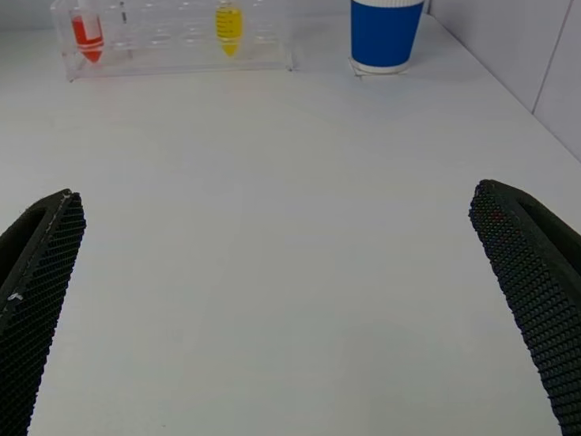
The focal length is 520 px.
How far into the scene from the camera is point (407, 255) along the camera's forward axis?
31.8cm

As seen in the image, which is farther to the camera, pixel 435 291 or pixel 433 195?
pixel 433 195

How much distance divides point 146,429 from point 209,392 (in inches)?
1.28

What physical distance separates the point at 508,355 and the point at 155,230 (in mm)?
214

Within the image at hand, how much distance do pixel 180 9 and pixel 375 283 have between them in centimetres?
50.8

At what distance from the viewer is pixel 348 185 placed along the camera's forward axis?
0.376m

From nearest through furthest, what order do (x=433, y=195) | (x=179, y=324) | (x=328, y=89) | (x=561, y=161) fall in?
(x=179, y=324)
(x=433, y=195)
(x=561, y=161)
(x=328, y=89)

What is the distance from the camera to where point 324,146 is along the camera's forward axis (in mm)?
418

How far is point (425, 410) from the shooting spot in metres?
0.237

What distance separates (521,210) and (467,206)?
0.256 m

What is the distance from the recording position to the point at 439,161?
0.403 metres

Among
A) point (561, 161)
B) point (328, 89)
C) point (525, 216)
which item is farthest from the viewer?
point (328, 89)

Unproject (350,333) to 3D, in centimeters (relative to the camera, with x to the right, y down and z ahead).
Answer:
(3.0, 6.0, 26.9)

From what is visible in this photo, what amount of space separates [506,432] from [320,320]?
0.320 ft

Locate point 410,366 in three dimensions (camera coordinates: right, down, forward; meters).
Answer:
(0.057, 0.072, 0.255)

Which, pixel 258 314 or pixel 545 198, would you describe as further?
pixel 545 198

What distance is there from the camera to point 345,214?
0.349 meters

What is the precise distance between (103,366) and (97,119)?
0.898 ft

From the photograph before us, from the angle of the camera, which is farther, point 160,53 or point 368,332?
point 160,53

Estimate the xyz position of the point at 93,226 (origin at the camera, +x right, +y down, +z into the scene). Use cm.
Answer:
(-13.1, 0.6, 33.1)

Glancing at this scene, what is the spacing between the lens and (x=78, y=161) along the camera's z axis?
0.395m

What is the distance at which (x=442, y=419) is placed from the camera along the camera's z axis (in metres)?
0.233

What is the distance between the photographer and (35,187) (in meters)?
0.366
